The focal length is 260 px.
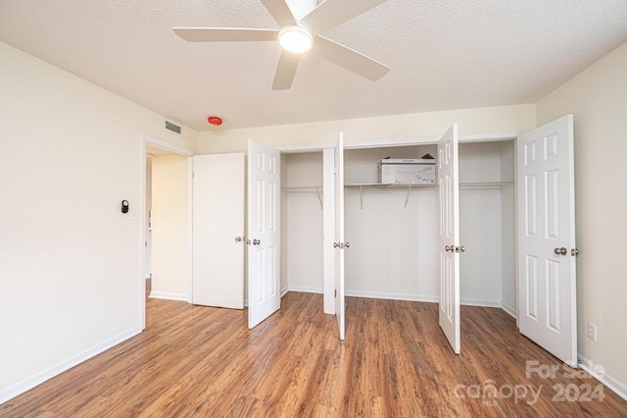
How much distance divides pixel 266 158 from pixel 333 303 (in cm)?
202

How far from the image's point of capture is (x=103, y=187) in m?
2.46

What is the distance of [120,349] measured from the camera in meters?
2.46

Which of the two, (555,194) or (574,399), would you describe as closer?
(574,399)

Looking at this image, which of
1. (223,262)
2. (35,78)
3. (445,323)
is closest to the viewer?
(35,78)

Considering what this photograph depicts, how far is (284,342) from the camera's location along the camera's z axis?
2.56 metres

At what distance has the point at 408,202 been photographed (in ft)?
12.3

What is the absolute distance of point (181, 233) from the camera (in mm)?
3793

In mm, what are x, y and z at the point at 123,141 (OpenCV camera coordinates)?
(-1954, -692, 2666)

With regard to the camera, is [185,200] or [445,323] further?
[185,200]

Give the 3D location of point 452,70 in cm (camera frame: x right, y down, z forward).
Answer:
(116, -116, 216)

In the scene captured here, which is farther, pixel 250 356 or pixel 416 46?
pixel 250 356

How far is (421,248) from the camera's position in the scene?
3701 millimetres

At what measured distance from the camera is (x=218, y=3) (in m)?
1.47

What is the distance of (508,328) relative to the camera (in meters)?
2.85

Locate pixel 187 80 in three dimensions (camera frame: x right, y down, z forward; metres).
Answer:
(-1.14, -1.15, 2.33)

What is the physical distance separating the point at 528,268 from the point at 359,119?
2443mm

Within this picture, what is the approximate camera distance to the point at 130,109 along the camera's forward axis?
2.73 meters

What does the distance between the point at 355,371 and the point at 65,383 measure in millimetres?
2235

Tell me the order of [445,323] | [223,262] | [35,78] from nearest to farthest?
[35,78] → [445,323] → [223,262]

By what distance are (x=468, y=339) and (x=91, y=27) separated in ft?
13.1

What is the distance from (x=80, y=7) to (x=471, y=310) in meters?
4.61

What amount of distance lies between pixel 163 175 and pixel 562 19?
175 inches
